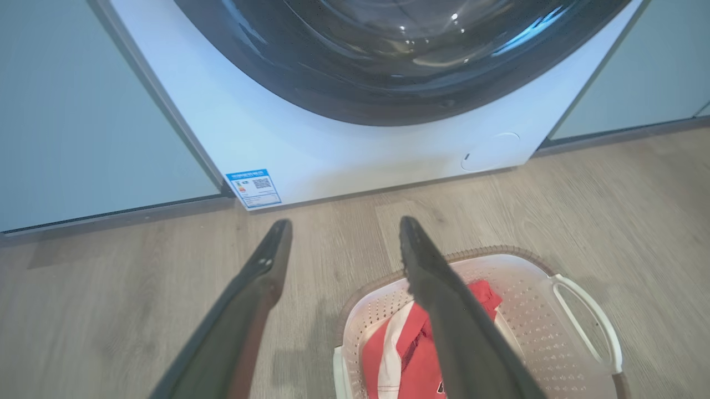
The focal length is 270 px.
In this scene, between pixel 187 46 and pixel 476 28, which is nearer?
pixel 187 46

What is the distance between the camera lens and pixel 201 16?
22.5cm

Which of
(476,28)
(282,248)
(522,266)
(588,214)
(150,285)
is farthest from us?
(588,214)

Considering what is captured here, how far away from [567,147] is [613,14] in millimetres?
457

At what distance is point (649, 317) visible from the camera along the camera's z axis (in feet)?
1.42

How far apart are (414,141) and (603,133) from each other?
459 millimetres

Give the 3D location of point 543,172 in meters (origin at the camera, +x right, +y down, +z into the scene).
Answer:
(0.432, -0.045, 0.611)

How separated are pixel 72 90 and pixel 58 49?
51 mm

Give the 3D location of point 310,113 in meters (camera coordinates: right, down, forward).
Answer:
(-0.058, -0.104, 0.361)

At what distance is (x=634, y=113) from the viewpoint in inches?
20.94

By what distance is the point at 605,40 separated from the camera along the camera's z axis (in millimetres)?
356

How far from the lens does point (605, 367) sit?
0.27 metres

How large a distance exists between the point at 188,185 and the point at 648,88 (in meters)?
0.85

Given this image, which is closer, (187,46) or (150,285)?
(187,46)

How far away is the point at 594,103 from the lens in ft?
1.57

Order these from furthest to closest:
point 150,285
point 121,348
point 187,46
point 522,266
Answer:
point 150,285
point 121,348
point 522,266
point 187,46

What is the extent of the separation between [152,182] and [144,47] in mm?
249

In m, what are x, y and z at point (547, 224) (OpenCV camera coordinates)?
(0.387, 0.066, 0.535)

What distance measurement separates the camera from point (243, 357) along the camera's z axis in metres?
0.06

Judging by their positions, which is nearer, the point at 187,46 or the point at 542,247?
the point at 187,46

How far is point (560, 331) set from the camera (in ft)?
1.07

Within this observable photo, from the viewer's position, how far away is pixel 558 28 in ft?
0.94

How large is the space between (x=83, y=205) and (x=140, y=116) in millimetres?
264
